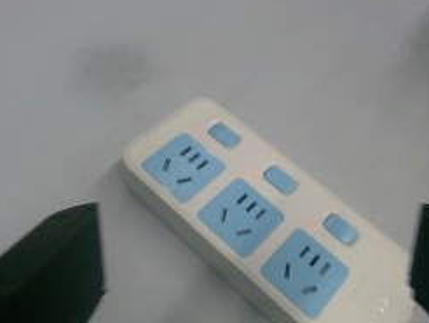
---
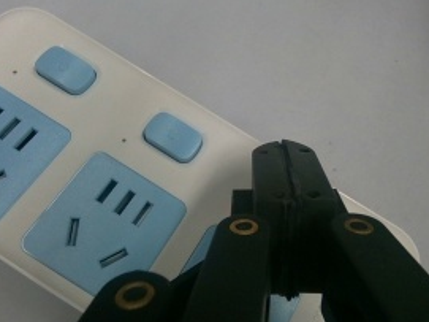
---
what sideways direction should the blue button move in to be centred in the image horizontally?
right
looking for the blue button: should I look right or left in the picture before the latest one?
right
